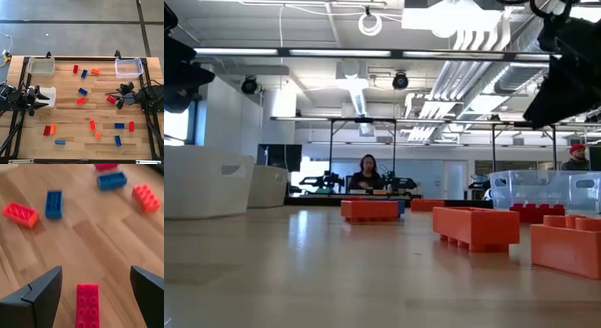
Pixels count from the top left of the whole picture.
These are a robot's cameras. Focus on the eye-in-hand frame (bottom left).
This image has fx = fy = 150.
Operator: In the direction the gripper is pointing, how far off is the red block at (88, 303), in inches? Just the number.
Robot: 2.6
